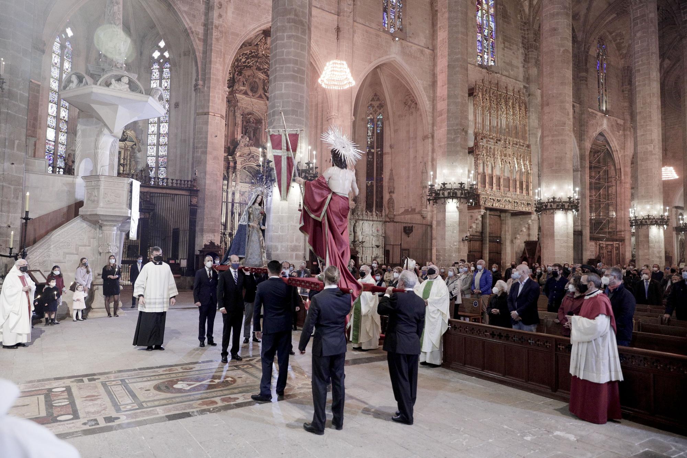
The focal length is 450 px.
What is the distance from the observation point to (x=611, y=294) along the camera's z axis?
5.72m

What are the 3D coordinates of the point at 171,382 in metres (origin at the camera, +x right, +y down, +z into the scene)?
(-2.17, 1.94, 5.71)

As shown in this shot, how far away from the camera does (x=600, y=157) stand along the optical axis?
103 ft

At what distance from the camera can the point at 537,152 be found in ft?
81.9

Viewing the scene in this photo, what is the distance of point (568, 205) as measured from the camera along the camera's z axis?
17.2 m

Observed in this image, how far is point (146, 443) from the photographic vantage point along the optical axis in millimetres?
3926

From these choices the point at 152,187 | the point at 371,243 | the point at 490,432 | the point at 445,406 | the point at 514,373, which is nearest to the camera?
the point at 490,432

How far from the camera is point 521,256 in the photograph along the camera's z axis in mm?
24422

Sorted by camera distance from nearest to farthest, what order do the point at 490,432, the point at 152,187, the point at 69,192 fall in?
the point at 490,432
the point at 69,192
the point at 152,187

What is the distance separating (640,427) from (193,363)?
571 cm

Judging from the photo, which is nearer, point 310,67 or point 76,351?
point 76,351

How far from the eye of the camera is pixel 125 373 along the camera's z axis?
6082mm

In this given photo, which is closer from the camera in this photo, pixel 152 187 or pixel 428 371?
pixel 428 371

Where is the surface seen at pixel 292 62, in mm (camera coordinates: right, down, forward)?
(-1456, -4734, 12836)

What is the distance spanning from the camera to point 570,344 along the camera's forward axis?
5.61 m

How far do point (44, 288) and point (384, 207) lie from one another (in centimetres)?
1860

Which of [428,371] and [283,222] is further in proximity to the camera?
[283,222]

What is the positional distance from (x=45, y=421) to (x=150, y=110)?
8989mm

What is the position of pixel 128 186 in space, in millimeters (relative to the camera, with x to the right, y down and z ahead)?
(-5508, -1090, 11586)

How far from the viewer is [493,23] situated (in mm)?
25828

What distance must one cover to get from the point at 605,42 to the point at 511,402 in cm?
3368

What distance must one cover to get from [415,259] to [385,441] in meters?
19.4

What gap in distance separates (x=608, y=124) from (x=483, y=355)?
30.2 meters
